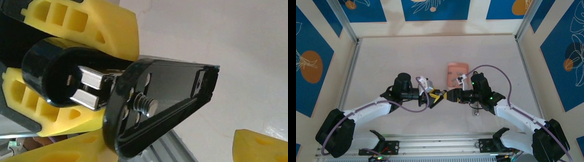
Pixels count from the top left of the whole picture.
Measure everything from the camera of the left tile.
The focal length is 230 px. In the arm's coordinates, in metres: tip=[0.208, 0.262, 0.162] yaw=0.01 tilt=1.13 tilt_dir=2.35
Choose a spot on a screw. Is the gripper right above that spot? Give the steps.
Screw: pixel (152, 106)
Spot straight below the gripper: (175, 139)
Error right in the picture: about 0.008 m (measured parallel to the ground, though from here the point appears left of the landing spot)
Error up in the picture: about 0.013 m
Picture right, in the arm's axes = (cos(yaw), sin(yaw)) = (cos(0.01), sin(0.01)) = (1.000, 0.010)
Picture up, in the arm's axes = (-sin(yaw), cos(yaw)) = (-0.010, 1.000)
Move = error right * picture right + error up * picture up = 0.008 * (1.000, 0.010) + 0.013 * (-0.010, 1.000) = (0.008, 0.013) m
New position = tip + move = (0.208, 0.262) + (0.008, 0.013) = (0.216, 0.275) m
Distance to move = sqrt(0.008^2 + 0.013^2) = 0.015 m
Lined up (within 0.02 m)? 0.015 < 0.02, so yes
